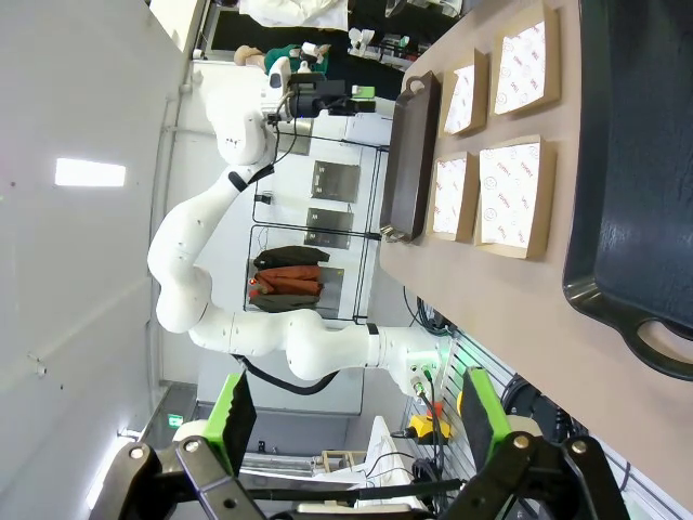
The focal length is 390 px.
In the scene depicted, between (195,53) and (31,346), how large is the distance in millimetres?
3863

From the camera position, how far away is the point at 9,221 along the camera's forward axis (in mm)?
1576

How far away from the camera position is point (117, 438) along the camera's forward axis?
3016 mm

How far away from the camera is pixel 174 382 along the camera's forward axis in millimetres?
4343

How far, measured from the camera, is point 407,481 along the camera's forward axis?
929mm

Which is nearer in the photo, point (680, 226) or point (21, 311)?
point (680, 226)

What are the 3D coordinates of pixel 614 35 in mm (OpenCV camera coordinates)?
(274, -240, 283)

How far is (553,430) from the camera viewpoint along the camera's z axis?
1.663ft

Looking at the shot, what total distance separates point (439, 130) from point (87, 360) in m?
3.06

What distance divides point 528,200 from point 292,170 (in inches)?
161.35

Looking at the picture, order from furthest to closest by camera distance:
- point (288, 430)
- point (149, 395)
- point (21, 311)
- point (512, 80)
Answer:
1. point (288, 430)
2. point (149, 395)
3. point (21, 311)
4. point (512, 80)

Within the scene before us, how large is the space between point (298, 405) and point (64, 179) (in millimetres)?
3412

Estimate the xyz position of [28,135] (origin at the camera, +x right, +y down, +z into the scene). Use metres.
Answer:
(-1.844, -0.769, 1.630)

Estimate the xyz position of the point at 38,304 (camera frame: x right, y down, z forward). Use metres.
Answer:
(-1.959, 0.227, 1.930)

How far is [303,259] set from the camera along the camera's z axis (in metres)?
4.09

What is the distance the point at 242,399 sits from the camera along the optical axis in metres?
0.12

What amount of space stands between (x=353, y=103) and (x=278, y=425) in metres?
4.30

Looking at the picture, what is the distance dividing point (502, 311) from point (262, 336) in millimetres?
596

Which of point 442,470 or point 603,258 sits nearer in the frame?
point 603,258

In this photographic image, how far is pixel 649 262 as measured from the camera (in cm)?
26.1

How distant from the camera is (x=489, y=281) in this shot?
21.15 inches

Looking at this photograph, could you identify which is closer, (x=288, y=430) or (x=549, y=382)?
(x=549, y=382)

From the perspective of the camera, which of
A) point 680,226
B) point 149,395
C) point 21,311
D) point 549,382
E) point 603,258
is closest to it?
point 680,226
